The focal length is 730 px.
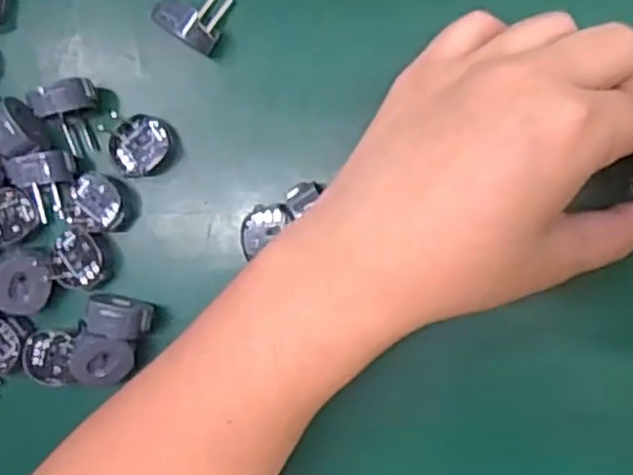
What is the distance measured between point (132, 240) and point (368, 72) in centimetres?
13.2

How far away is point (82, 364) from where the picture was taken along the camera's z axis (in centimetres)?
31.7

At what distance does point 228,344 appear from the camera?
0.257m

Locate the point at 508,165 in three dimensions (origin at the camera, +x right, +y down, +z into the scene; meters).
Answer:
(0.062, -0.023, 0.234)

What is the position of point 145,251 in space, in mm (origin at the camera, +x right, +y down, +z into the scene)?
(-79, 6, 337)

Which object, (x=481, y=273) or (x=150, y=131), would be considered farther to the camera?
(x=150, y=131)

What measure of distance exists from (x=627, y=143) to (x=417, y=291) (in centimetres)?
8.8

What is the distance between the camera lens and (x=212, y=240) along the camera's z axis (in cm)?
33.1

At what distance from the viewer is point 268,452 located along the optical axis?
0.871ft

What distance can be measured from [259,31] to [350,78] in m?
0.046

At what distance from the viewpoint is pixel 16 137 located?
1.051 feet

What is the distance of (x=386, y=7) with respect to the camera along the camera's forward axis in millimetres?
315

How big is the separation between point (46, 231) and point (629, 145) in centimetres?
24.9

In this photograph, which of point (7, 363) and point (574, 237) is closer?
point (574, 237)

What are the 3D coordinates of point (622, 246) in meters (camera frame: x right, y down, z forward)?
(0.117, 0.003, 0.277)

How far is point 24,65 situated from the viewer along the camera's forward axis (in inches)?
13.47

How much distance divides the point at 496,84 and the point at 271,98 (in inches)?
4.56

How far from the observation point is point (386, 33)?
1.037ft

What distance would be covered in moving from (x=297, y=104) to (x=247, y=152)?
3.1 centimetres

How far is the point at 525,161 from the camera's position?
0.232 meters

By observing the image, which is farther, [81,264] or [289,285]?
[81,264]
